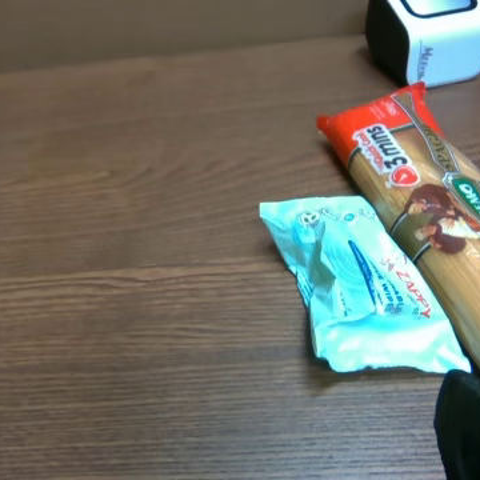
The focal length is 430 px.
**Is the teal packet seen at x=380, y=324 further left than the gripper is?**
no

**The teal packet — how far ahead of the fingertips along the approach axis? Round it. Write numbers in words.**
five inches

